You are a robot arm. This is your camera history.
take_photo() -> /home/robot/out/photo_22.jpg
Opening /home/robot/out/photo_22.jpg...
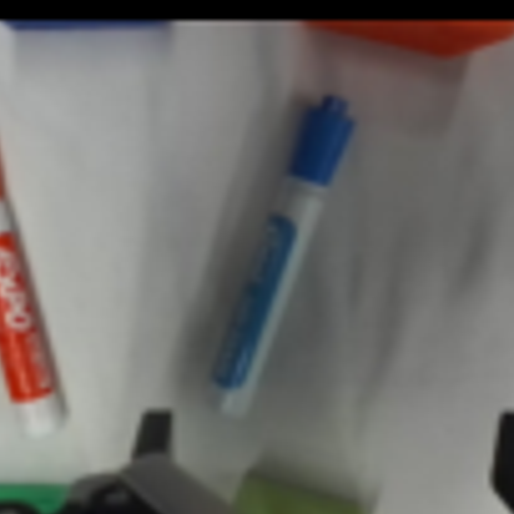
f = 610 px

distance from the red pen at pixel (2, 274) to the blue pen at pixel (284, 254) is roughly 4.1 inches
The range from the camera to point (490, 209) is 9.7 inches.
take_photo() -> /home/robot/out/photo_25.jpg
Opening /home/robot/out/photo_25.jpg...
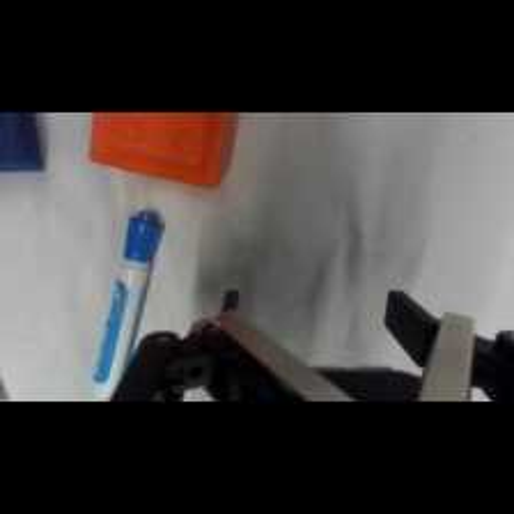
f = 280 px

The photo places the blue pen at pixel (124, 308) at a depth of 6.6 inches.
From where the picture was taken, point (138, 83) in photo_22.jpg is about 8.9 inches away.
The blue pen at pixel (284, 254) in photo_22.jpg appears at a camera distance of 9.0 inches.
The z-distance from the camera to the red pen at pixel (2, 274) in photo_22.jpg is 8.6 inches.
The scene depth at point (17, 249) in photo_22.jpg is 8.8 inches.
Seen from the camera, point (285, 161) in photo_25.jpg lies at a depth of 6.9 inches.
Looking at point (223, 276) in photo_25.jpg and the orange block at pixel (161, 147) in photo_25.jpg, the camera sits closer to the orange block at pixel (161, 147) in photo_25.jpg.
